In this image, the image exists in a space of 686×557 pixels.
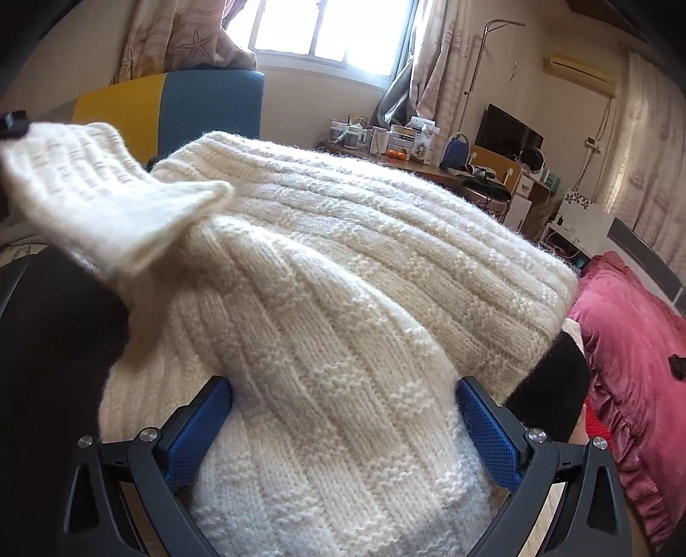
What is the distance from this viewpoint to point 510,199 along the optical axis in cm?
133.9

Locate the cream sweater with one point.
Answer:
(365, 300)

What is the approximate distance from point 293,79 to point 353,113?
0.375m

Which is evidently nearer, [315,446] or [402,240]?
[315,446]

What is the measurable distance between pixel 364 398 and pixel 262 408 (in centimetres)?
4.0

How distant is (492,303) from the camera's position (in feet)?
0.338

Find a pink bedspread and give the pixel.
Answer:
(634,368)

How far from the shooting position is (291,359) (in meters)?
0.091

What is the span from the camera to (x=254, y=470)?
7.5 centimetres

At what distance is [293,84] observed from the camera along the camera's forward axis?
90.8 cm

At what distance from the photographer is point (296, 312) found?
96 mm

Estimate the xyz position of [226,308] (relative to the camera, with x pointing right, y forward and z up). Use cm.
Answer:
(-4.8, 10.1, -0.4)

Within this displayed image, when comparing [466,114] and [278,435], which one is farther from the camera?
[466,114]

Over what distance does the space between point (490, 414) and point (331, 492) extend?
0.197 ft

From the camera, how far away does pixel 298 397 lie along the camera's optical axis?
8.7 centimetres

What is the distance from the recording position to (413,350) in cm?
9.3

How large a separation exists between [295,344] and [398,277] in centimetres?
5.6

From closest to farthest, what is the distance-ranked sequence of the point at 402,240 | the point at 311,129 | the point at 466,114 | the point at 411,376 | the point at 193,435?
the point at 193,435 < the point at 411,376 < the point at 402,240 < the point at 311,129 < the point at 466,114

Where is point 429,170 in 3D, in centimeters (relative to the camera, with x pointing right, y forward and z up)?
(38.7, 102.9, 57.0)
